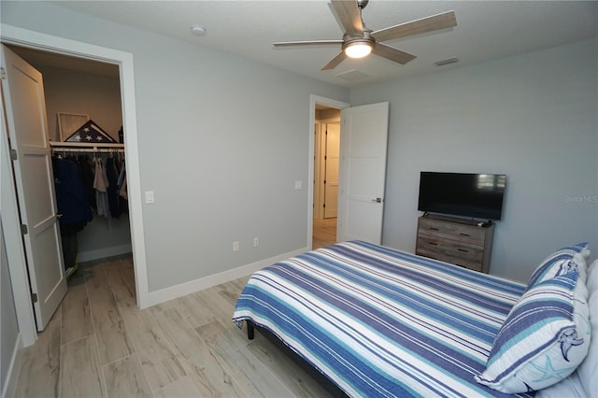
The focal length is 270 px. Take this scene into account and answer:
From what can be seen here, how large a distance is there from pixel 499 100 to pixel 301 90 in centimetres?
237

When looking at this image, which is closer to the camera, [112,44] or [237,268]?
[112,44]

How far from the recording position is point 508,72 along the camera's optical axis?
296cm

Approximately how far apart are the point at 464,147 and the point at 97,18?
13.1 ft

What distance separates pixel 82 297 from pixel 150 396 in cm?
176

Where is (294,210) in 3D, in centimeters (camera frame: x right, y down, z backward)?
(-6, 17, -388)

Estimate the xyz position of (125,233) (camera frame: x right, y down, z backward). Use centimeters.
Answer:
(-266, 52, -409)

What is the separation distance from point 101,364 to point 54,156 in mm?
2651

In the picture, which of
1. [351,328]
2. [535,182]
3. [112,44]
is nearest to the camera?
[351,328]

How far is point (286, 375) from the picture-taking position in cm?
185

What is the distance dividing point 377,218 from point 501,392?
3073 millimetres

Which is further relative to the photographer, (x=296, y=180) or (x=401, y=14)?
(x=296, y=180)

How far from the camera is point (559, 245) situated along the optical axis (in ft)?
9.16

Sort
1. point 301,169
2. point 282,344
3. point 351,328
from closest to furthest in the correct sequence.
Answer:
point 351,328 → point 282,344 → point 301,169

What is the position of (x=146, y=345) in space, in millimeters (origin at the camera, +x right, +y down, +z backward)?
(-1216, 1164, -2125)

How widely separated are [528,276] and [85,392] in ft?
13.6

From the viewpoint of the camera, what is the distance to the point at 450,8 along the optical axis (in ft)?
6.61

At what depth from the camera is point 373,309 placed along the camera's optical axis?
1540 mm

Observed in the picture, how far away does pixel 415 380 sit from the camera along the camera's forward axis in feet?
3.72

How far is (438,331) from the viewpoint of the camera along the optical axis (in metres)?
1.36

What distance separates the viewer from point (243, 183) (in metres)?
3.24

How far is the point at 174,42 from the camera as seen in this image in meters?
2.57
